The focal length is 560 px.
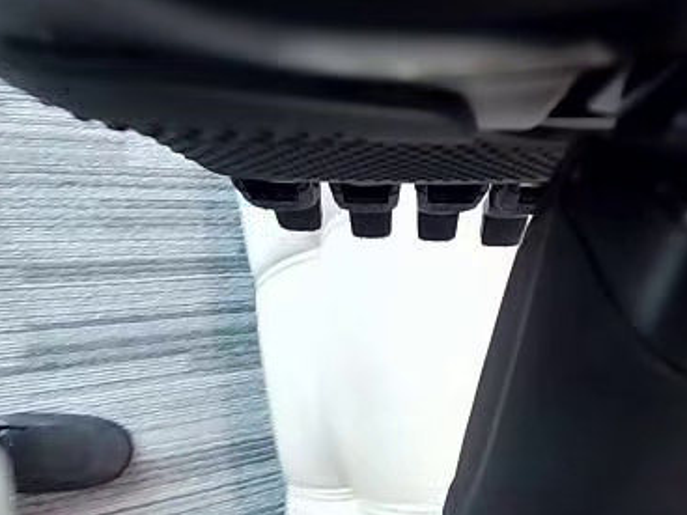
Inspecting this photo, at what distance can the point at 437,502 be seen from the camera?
0.925ft

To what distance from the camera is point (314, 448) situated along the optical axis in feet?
1.41

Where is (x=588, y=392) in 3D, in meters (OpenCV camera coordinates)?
(0.024, 0.013, 0.051)

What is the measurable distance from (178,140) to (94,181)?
56.5cm

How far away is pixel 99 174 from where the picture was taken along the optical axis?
1.956ft

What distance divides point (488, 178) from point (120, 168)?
587mm

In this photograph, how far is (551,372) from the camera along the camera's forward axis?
55 millimetres

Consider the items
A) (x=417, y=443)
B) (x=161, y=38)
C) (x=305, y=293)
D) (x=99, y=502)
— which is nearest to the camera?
(x=161, y=38)

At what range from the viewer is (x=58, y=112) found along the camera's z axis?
0.60 meters

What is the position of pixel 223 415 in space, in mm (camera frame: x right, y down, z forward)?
(-122, 163, 584)

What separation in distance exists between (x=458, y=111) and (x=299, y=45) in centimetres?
1.7

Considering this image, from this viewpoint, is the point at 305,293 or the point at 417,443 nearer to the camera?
the point at 417,443

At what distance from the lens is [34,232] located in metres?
0.57

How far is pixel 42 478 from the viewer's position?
1.637ft

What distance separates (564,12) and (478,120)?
1.5 centimetres

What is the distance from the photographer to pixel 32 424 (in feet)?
1.66

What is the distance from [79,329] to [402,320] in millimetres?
381

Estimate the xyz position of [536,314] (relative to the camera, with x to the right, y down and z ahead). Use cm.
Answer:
(2.1, 0.6, 5.8)

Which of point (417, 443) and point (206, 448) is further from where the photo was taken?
point (206, 448)

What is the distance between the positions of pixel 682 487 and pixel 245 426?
1.900ft

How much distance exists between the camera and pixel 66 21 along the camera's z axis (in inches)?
2.15

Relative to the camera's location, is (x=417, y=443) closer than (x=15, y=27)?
No

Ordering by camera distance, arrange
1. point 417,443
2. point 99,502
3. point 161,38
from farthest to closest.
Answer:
1. point 99,502
2. point 417,443
3. point 161,38
